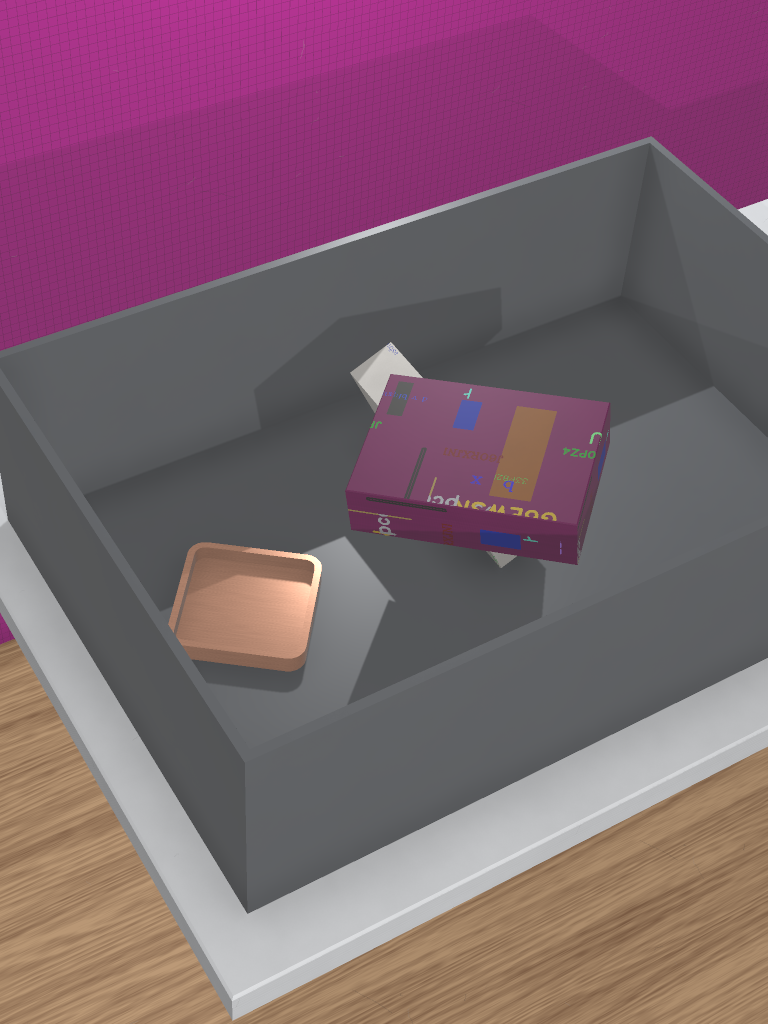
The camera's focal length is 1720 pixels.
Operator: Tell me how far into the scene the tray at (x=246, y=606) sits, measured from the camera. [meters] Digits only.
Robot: 1.29
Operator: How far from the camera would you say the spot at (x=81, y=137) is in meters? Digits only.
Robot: 1.62
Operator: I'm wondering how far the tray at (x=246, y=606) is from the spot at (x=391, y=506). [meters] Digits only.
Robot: 0.16
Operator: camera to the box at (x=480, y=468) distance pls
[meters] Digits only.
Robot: 1.21
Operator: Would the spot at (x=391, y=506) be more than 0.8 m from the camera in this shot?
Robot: yes
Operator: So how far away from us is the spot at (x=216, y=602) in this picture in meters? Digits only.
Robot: 1.29
